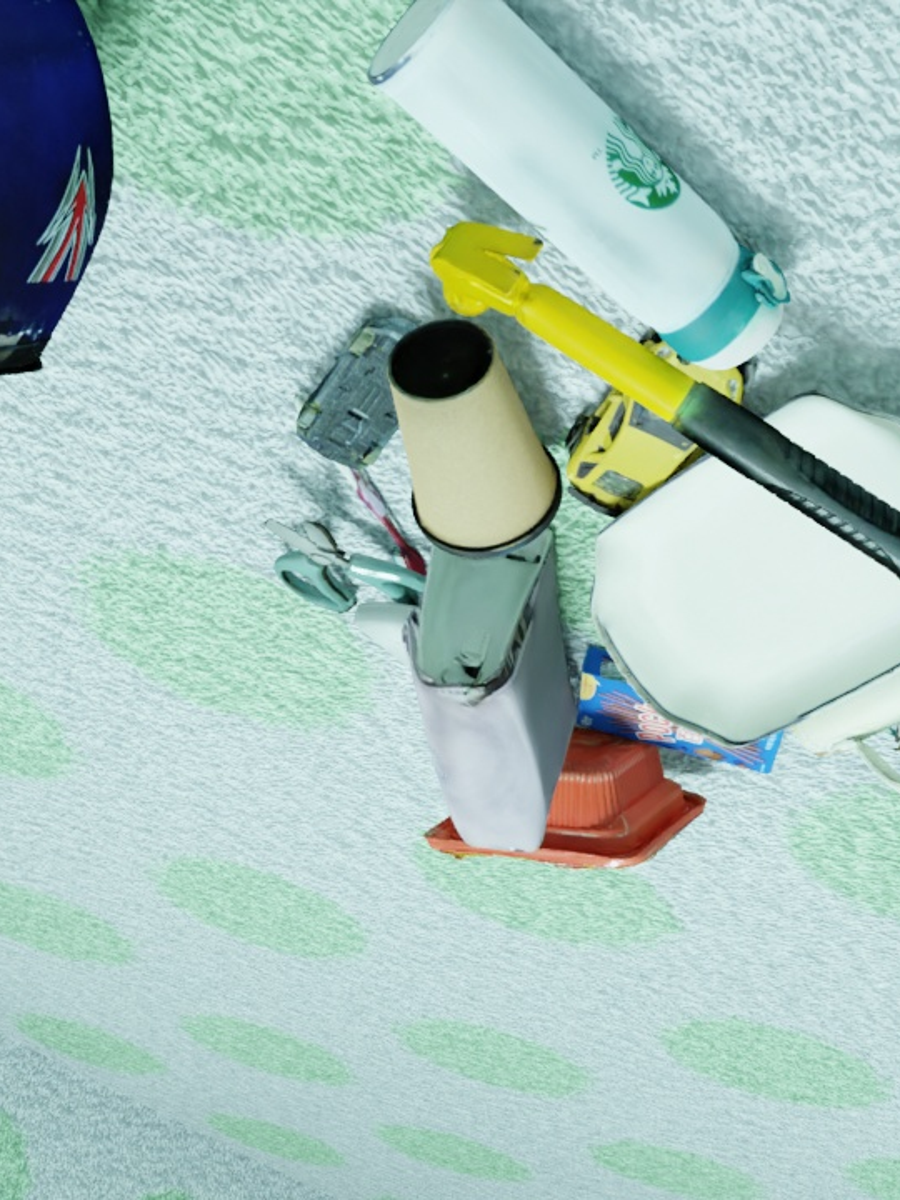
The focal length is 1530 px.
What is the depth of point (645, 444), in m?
0.86
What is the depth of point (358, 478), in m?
1.02
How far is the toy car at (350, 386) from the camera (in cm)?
91.7
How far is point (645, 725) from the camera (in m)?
1.14
